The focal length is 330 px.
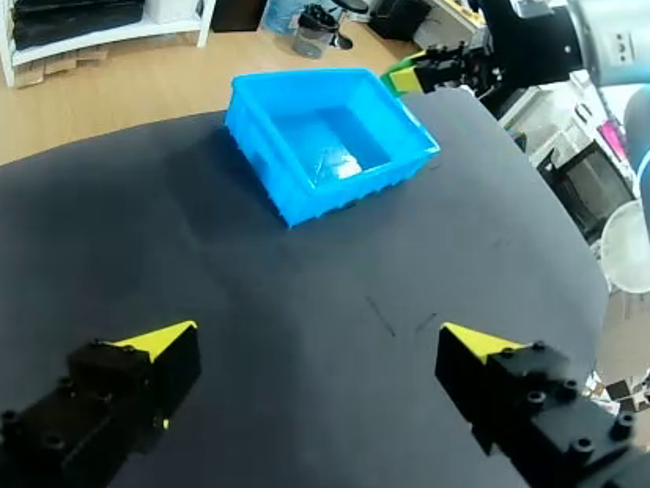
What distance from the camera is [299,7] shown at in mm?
1725

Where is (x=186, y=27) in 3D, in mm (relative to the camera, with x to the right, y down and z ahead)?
(-731, -1117, 1354)

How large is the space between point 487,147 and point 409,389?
56.2 cm

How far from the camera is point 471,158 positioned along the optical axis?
583 millimetres

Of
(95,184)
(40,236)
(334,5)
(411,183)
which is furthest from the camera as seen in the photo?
(334,5)

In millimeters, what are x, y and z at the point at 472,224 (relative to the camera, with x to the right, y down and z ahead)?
(229, -26, 478)

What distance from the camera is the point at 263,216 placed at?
335mm

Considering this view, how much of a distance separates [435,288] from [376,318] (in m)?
0.10

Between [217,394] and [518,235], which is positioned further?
[518,235]

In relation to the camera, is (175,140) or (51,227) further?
(175,140)

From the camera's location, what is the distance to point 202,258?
0.29m

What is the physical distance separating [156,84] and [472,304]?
154.1 cm

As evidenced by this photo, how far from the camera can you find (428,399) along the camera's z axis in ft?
1.01

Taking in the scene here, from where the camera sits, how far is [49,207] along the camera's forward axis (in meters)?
0.23

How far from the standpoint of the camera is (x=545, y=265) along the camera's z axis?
524 mm

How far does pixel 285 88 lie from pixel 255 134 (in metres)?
0.09

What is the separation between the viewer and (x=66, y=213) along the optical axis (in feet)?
0.80

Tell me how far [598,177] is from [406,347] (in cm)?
164.6

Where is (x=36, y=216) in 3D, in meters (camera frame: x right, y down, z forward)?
(-0.272, -0.017, 0.225)

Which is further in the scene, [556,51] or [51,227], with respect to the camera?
[51,227]

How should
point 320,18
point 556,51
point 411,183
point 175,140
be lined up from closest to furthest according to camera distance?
point 556,51 → point 175,140 → point 411,183 → point 320,18

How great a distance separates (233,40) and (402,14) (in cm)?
161.2

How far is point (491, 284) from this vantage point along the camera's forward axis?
17.01 inches
